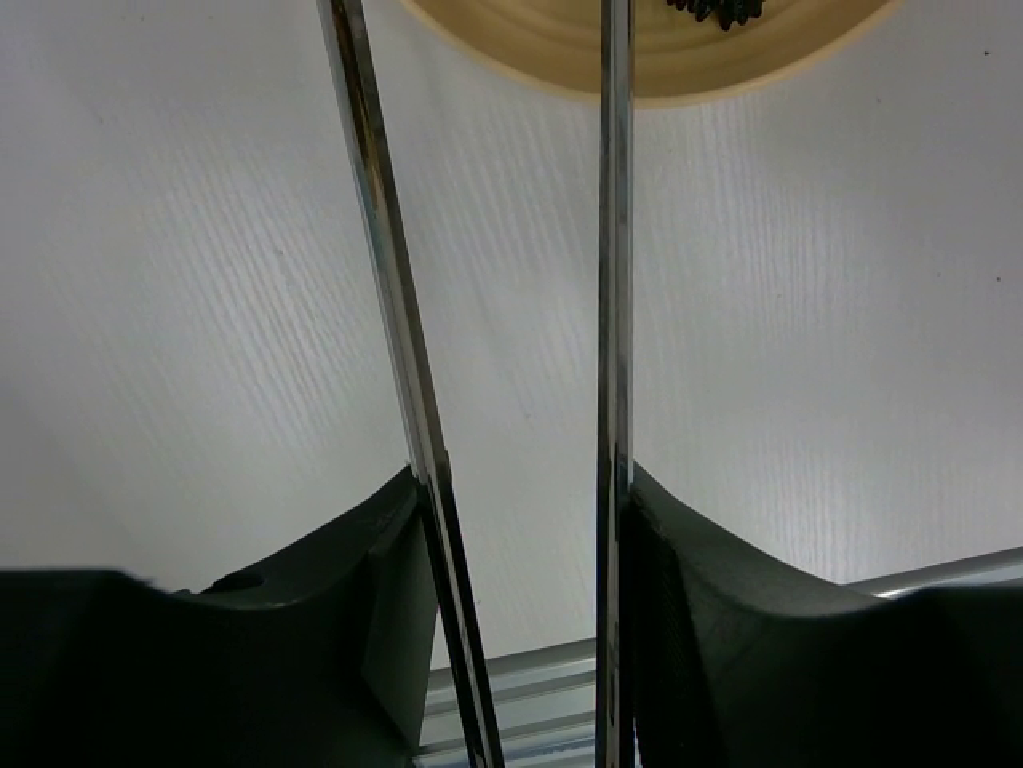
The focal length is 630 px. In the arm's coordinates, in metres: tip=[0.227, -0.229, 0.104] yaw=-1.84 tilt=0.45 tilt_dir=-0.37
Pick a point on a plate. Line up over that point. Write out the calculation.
Plate: pixel (541, 40)
Spot straight below the gripper: (514, 335)
Error right in the picture ~ 0.009 m
Error up in the picture ~ 0.096 m
Picture right, in the arm's axes = (cos(yaw), sin(yaw)) = (cos(-1.84), sin(-1.84)) = (-0.266, -0.964)
Picture up, in the arm's axes = (-sin(yaw), cos(yaw)) = (0.964, -0.266)
Move = error right * picture right + error up * picture up = 0.009 * (-0.266, -0.964) + 0.096 * (0.964, -0.266) = (0.090, -0.034) m
Goal = tip + move = (0.227, -0.229) + (0.090, -0.034) = (0.317, -0.263) m
Length of the move = sqrt(0.090**2 + (-0.034)**2) = 0.096 m
Lined up to begin with (within 0.02 m)? 0.096 >= 0.02, so no
